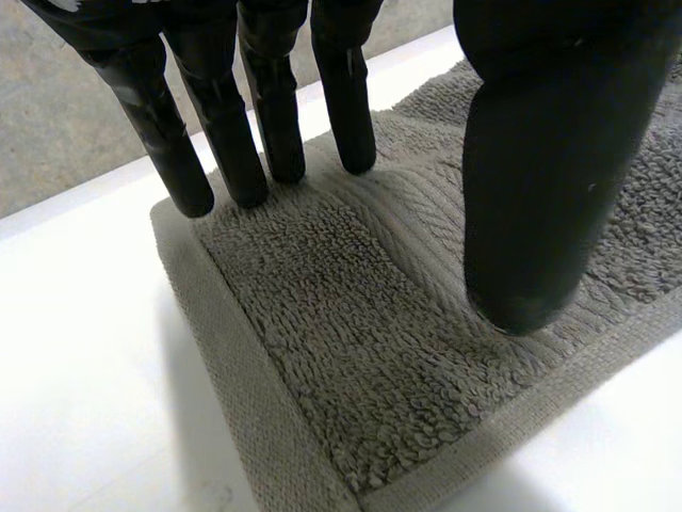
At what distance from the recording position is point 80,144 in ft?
1.76

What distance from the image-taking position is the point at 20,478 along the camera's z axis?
4.85 inches

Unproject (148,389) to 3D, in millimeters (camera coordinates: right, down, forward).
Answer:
(-65, 44, 139)

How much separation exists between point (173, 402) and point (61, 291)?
152 millimetres

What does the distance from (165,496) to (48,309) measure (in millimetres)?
164

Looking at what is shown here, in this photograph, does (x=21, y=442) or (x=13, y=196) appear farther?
(x=13, y=196)

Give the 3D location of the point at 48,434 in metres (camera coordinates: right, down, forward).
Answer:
(-0.096, 0.057, 0.135)

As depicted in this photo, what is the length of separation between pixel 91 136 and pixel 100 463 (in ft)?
1.77

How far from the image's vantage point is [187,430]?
0.390 ft

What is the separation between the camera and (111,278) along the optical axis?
0.23 meters

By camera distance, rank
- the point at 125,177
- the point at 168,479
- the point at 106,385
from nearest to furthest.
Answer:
the point at 168,479
the point at 106,385
the point at 125,177

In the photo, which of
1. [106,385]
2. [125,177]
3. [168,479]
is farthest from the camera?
[125,177]

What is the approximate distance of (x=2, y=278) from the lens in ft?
0.95

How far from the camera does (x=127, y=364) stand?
0.15 m

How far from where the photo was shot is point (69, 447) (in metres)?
0.13

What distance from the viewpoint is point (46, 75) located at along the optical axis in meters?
0.50

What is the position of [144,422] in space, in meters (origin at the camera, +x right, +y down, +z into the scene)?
(-0.060, 0.050, 0.127)

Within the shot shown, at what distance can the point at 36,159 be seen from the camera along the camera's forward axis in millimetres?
522

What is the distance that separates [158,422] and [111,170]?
21.05 inches

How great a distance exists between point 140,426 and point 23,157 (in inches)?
21.43

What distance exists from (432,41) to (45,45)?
1.677 feet

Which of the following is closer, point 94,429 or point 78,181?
point 94,429

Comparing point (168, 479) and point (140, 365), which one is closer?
point (168, 479)
